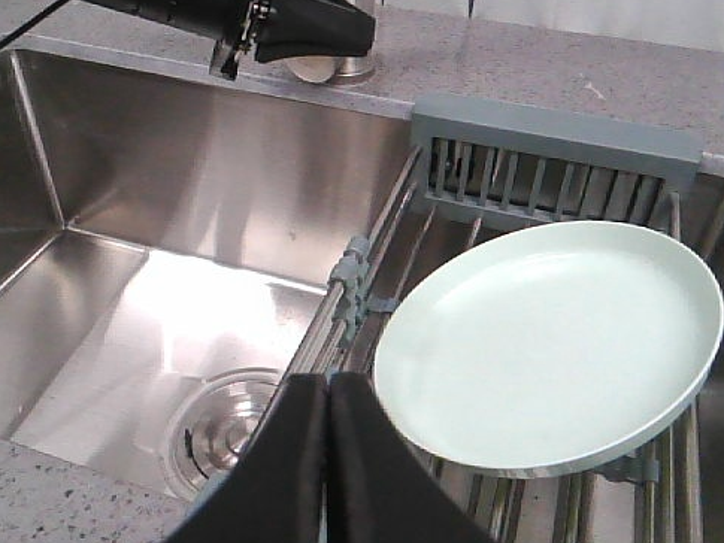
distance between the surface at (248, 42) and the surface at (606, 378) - 274 millimeters.
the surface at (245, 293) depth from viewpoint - 677 millimeters.
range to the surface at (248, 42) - 436 millimeters.
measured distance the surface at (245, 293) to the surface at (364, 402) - 581 millimeters.
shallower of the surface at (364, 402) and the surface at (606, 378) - The surface at (364, 402).
